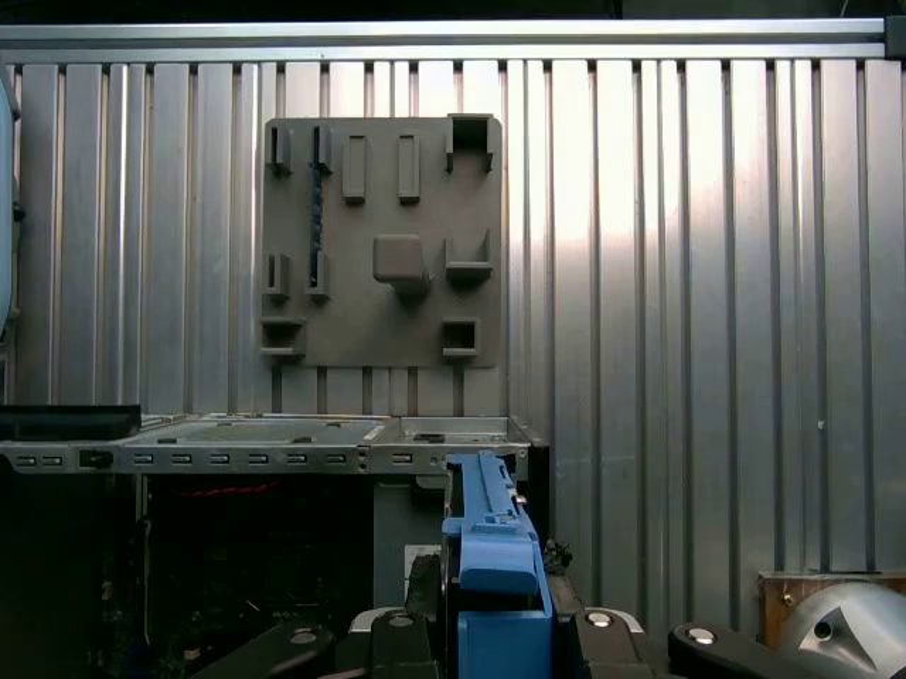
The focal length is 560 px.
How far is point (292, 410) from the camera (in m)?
0.487
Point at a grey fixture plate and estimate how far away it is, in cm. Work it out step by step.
Pixel: (350, 304)
Endpoints: (382, 119), (382, 365)
Span in pixels = 365 − 119 = 246 px
True span ≈ 21.3 cm
Depth = focal length × true span ÷ span in pixels = 560 × 21.3 ÷ 246 = 48.5 cm
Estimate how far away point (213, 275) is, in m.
0.492
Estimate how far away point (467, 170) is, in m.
0.484
